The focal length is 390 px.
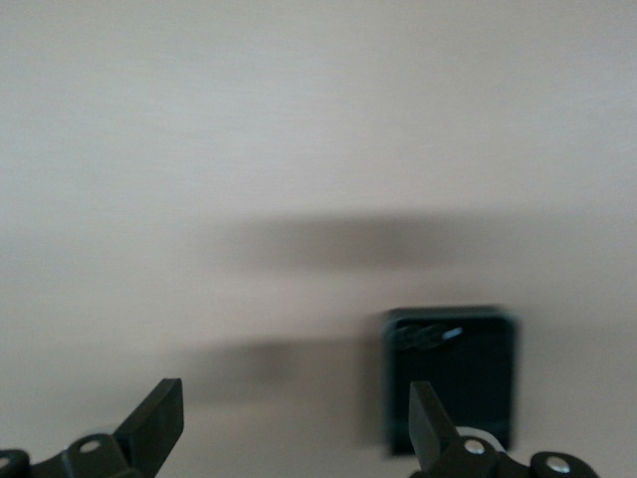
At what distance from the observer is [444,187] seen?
0.671 feet

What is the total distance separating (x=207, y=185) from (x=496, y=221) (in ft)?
0.511

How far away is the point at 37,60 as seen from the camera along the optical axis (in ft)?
0.631

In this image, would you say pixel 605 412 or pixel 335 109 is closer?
pixel 335 109

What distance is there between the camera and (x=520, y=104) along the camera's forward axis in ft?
0.650

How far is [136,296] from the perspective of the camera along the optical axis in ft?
0.695

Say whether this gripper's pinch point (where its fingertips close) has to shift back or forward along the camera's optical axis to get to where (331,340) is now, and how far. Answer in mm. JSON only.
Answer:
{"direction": "forward", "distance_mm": 53}

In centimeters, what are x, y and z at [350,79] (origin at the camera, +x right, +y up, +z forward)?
(1.5, 8.4, 19.6)

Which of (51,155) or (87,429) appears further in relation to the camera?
(87,429)

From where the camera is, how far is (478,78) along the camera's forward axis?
196mm

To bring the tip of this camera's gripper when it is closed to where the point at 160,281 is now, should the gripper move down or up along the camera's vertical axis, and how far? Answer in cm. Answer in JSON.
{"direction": "up", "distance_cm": 4.1}

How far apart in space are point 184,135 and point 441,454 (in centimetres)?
18.0

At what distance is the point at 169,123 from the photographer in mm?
198

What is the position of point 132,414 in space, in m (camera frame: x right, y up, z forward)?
(-0.060, -0.055, 0.122)

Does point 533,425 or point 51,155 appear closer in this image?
point 51,155

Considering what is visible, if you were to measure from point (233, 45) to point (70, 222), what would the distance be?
0.417 ft

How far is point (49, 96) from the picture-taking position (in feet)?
0.640

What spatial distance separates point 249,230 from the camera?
0.680 ft

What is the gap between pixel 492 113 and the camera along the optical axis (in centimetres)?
19.9

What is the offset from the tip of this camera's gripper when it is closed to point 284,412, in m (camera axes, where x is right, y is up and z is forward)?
(-0.012, -0.036, 0.060)

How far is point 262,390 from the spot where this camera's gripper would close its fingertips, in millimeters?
66

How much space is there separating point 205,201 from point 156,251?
0.126ft

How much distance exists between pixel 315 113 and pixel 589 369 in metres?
0.214

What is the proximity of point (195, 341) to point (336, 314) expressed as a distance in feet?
0.266

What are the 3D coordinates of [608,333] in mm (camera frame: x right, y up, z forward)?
(165, -51, 219)
